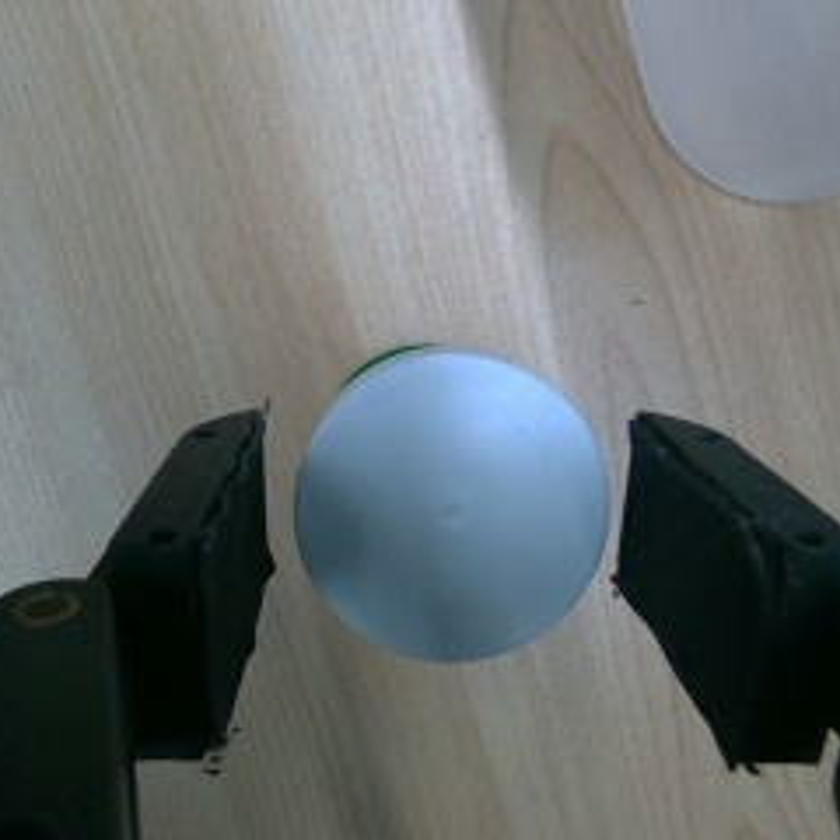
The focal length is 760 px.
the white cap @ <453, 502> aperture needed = 3.9 cm
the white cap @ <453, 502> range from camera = 9.4 cm
